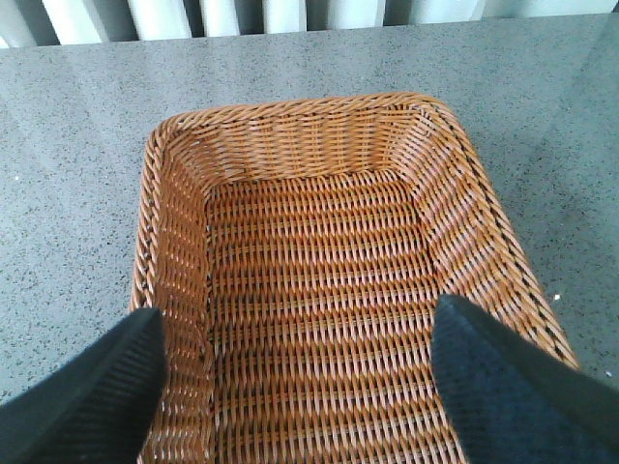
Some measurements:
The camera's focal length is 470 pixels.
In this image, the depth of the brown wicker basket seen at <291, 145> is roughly 39.8 cm.
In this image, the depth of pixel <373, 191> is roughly 40.3 cm.
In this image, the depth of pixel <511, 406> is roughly 7.9 cm.
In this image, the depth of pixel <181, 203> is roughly 35.8 cm.
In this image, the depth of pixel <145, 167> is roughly 34.3 cm.
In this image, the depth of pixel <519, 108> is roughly 49.2 cm.
